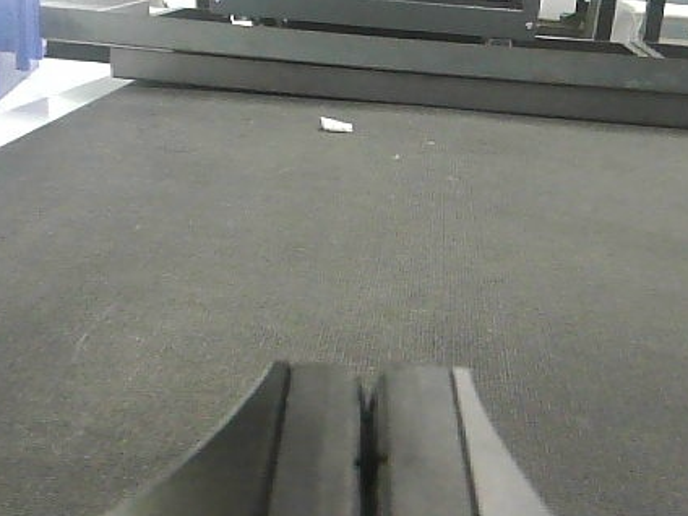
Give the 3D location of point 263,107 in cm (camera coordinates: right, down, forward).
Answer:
(-9.4, -17.5, 93.4)

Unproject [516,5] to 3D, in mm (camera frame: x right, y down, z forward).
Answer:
(357, -521, 1651)

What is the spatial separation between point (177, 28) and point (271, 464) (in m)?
0.957

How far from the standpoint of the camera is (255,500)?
0.264 ft

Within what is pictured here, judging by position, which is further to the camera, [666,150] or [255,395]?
[666,150]

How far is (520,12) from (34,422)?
146.8 centimetres

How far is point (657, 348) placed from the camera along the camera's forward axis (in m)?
0.447

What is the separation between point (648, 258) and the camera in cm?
57.2

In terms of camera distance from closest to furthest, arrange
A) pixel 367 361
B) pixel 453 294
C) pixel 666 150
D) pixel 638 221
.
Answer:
pixel 367 361 → pixel 453 294 → pixel 638 221 → pixel 666 150

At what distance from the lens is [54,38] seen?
1005 millimetres

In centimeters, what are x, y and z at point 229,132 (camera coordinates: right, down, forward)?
(-11.9, -13.1, 83.4)

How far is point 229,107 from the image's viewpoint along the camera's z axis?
3.037ft

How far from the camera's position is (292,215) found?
0.615m

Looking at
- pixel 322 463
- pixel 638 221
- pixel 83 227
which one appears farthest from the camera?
pixel 638 221

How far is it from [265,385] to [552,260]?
1.568ft

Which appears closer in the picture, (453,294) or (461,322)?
(461,322)

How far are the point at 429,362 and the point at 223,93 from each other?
66.6 cm

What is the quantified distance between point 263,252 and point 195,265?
0.048m

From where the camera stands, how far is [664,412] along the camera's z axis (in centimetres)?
38.6

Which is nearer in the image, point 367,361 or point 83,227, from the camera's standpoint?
point 367,361

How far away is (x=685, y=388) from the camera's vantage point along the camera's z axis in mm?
408

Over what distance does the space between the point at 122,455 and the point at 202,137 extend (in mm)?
522

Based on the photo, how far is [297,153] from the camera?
0.770 metres
